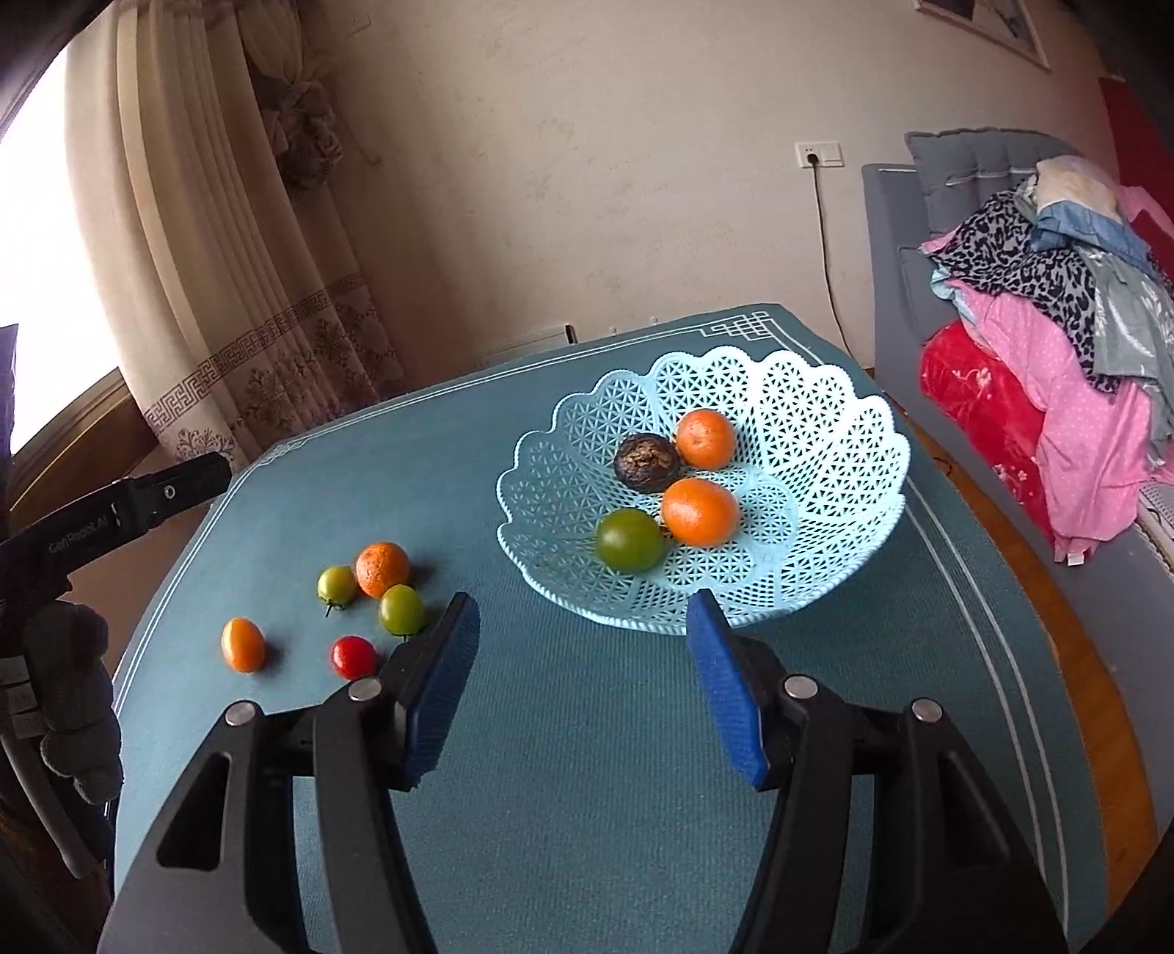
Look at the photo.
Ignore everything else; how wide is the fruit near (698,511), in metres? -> 0.04 metres
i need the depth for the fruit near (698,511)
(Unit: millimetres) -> 224 millimetres
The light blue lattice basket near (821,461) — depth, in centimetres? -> 24 centimetres
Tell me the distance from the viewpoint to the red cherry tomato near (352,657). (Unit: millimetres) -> 223 millimetres
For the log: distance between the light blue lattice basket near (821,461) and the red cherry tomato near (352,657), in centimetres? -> 30 centimetres
